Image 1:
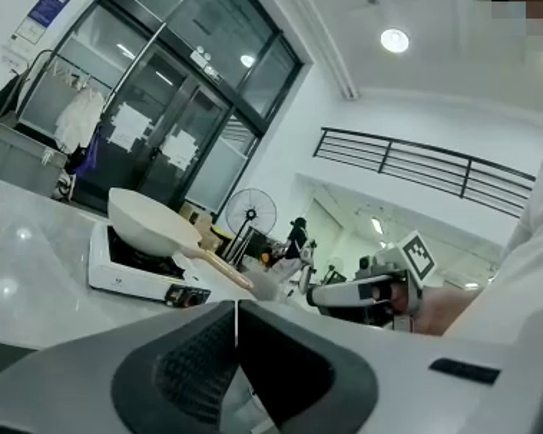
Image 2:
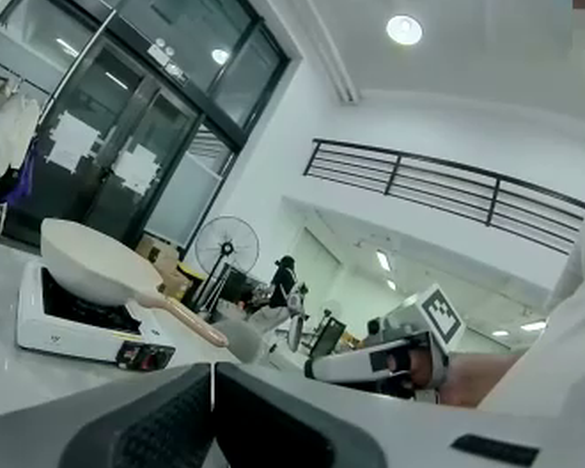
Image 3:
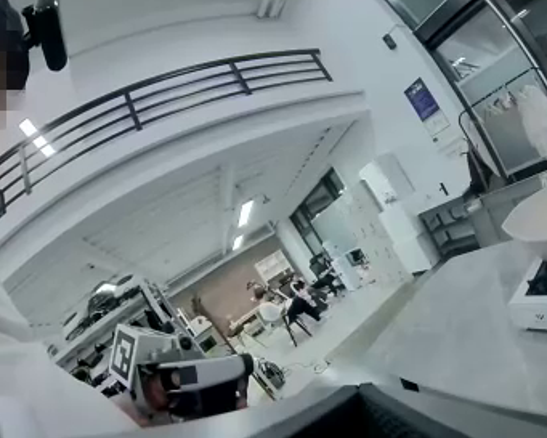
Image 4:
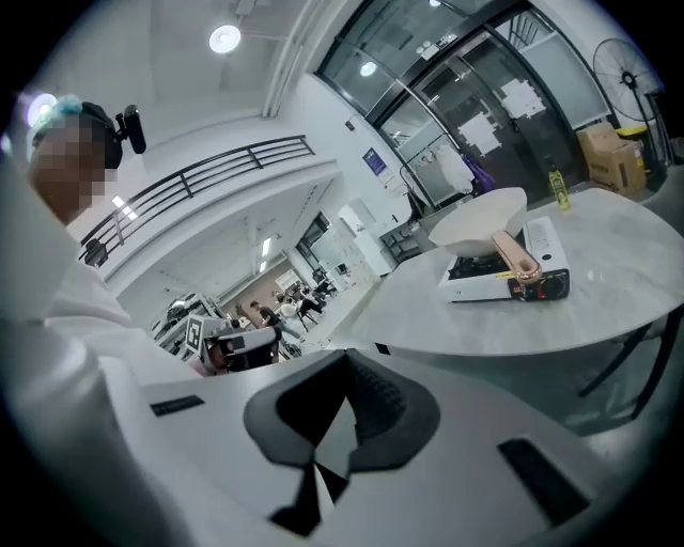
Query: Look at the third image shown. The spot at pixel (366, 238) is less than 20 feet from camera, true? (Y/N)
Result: Y
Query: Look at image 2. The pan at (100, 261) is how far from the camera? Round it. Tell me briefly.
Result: It's roughly 2 feet from the lens.
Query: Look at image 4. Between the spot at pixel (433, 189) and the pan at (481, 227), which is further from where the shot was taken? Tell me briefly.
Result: It's the spot at pixel (433, 189).
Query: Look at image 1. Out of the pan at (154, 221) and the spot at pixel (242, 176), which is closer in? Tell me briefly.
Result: The pan at (154, 221) is nearer.
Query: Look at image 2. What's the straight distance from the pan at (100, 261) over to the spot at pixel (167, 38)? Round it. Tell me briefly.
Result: Close to 11 feet.
